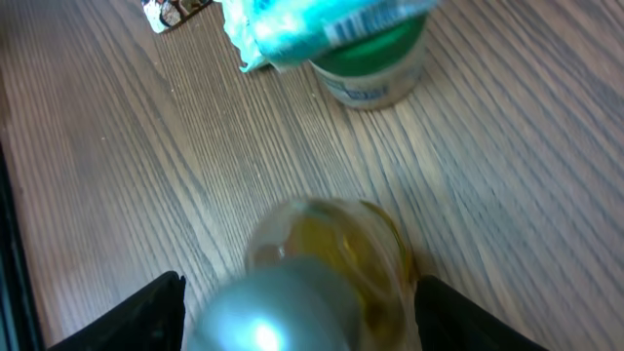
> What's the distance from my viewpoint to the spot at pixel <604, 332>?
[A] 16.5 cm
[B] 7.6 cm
A
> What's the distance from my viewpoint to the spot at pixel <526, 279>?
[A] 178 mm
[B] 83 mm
A
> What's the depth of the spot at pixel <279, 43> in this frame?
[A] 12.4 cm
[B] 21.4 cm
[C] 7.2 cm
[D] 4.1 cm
A
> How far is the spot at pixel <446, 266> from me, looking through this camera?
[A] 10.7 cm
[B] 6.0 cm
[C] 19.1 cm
C
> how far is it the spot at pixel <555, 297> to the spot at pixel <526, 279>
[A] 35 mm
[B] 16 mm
B
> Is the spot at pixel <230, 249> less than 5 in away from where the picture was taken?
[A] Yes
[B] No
B
